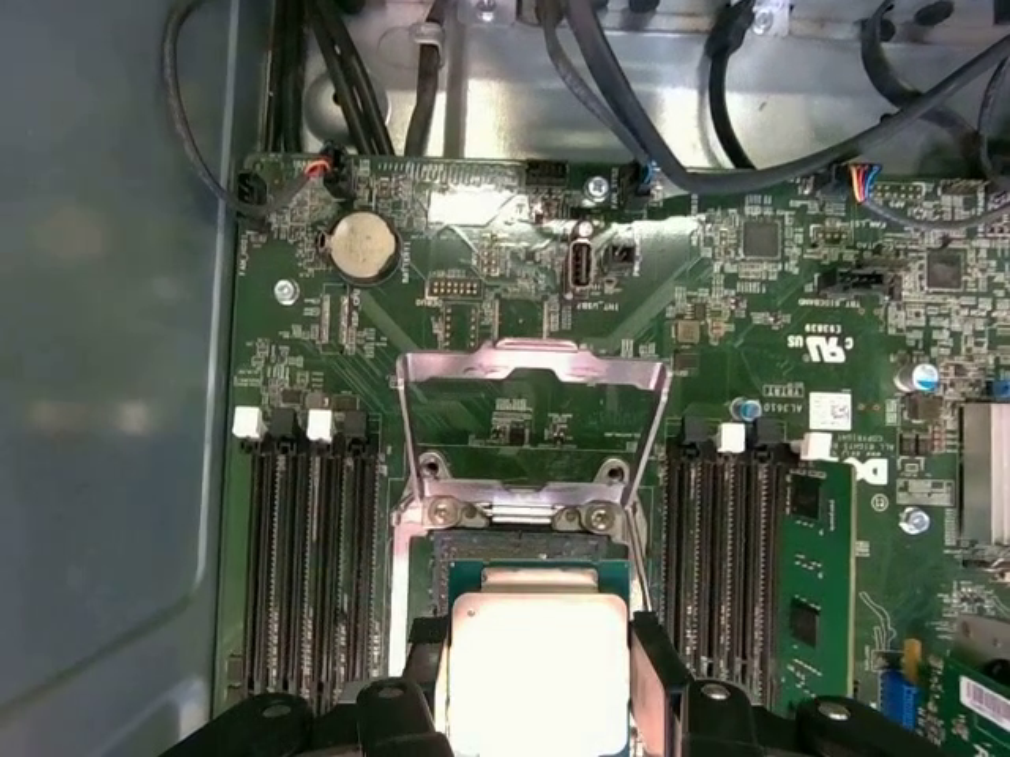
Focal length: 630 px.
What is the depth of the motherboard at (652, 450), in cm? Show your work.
Actual size ~ 21.9 cm
Opposite edges: (232, 425), (997, 472)
Size in the image = sqrt((997 - 232)**2 + (472 - 425)**2) = 766 px
Distance from the camera = focal length * actual size / size in the image = 630 * 21.9 / 766 = 18.0 cm
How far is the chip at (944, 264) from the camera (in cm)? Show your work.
Actual size ~ 1.2 cm
Opposite edges: (944, 249), (944, 289)
Size in the image = 289 - 249 = 40 px
Distance from the camera = focal length * actual size / size in the image = 630 * 1.2 / 40 = 18.9 cm
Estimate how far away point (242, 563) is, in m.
0.19
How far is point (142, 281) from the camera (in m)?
0.15
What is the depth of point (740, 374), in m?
0.19
